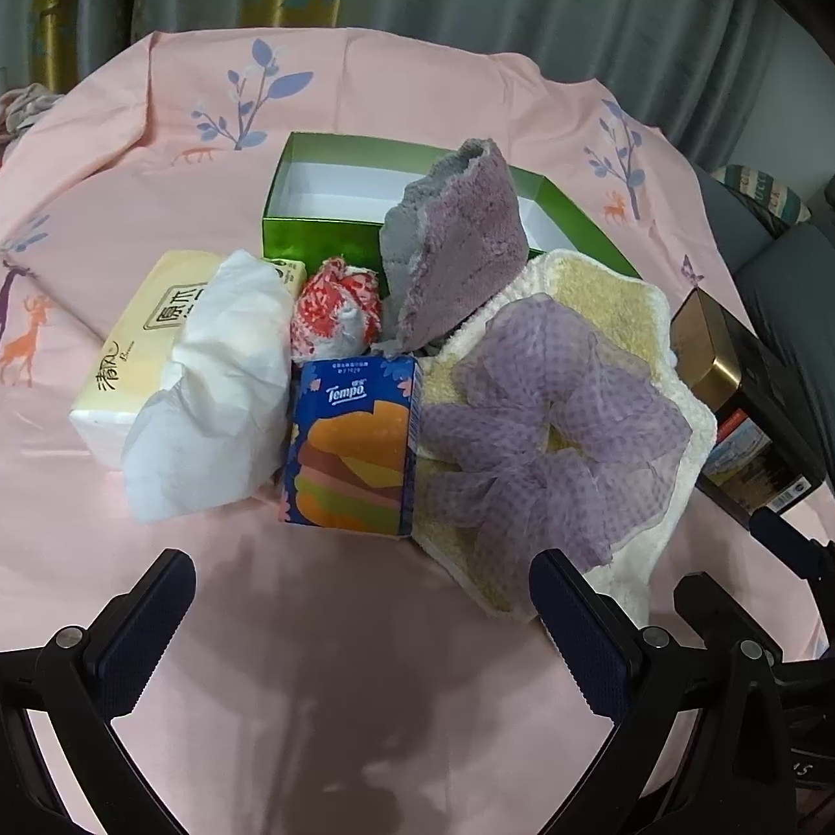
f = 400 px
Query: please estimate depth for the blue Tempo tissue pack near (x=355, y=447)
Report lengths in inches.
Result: Its depth is about 5.9 in.
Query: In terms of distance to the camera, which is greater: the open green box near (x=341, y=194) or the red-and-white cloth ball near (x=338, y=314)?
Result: I think the open green box.
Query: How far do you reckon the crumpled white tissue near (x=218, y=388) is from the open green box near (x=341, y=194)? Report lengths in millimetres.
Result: Roughly 308 mm.
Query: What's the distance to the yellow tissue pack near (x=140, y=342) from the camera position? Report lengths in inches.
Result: Depth: 5.8 in.
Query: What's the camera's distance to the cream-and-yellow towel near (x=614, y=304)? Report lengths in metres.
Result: It's about 0.157 m away.
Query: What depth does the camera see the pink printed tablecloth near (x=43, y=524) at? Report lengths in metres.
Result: I'd estimate 0.144 m.
